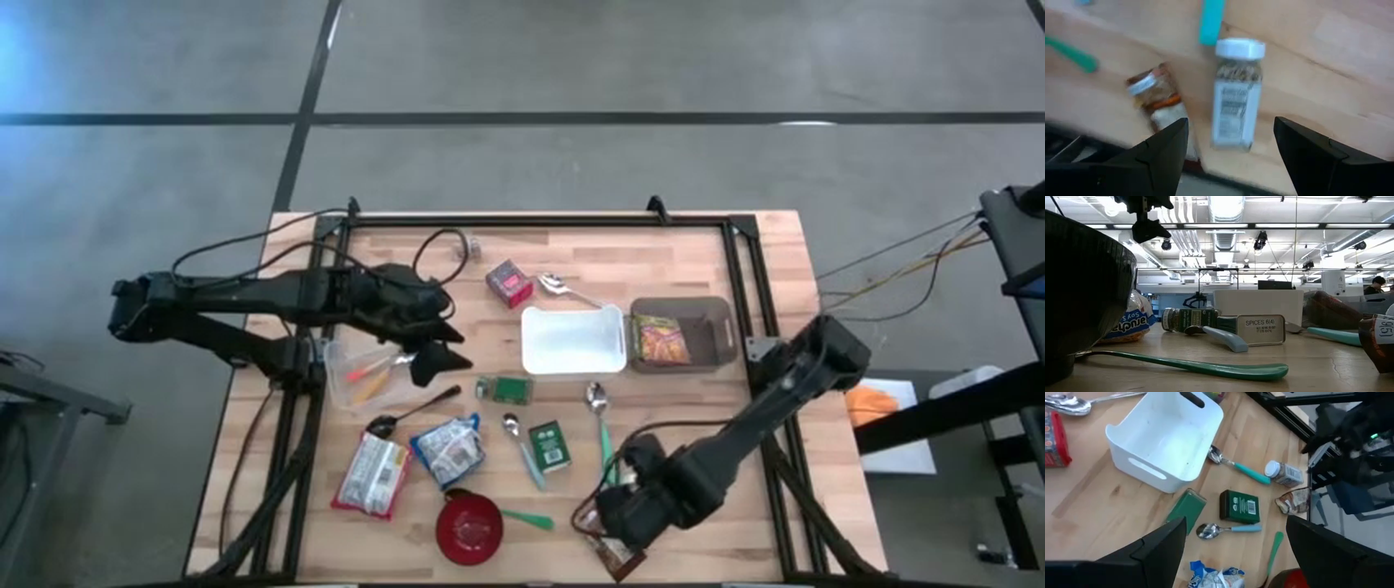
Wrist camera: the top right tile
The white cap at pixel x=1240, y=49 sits 6.6 centimetres from the gripper's fingertips.
